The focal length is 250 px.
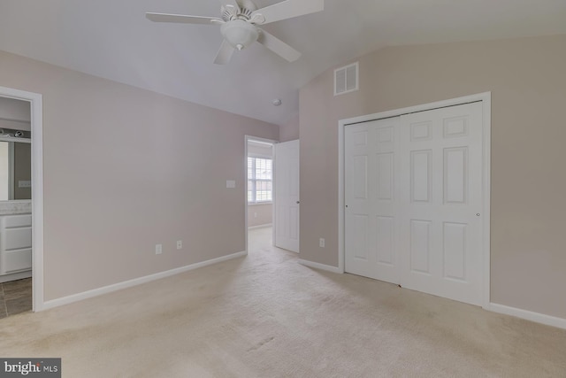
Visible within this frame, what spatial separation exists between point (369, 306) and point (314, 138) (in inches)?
91.8

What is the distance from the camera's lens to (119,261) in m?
3.03

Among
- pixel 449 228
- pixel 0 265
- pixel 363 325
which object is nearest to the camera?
pixel 363 325

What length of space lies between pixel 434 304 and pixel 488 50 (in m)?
2.57

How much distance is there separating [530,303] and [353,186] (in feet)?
6.63

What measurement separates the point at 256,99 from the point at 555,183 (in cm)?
365

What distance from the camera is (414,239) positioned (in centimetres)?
294

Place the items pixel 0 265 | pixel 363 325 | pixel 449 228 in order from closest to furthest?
pixel 363 325 → pixel 449 228 → pixel 0 265

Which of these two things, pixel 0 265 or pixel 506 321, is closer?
pixel 506 321

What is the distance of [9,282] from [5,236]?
610mm

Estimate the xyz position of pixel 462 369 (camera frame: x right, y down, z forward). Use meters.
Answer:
(1.19, 1.20, 1.66)

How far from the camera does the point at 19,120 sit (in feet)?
11.2

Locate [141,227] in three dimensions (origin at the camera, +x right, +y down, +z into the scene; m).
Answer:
(-1.81, 0.50, 3.22)

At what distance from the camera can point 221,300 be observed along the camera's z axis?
2664 millimetres

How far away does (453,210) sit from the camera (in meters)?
2.67

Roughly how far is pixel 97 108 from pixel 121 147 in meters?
0.48

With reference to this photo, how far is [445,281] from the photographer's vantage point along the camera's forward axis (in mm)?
2723

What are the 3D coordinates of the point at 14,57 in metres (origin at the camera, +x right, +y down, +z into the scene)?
(-2.53, -1.23, 2.36)

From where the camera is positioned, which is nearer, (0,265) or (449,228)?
(449,228)

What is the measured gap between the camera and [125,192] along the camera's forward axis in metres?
3.07

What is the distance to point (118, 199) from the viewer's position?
119 inches

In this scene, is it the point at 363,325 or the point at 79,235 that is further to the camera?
the point at 79,235

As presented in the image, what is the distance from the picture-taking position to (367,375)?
162cm
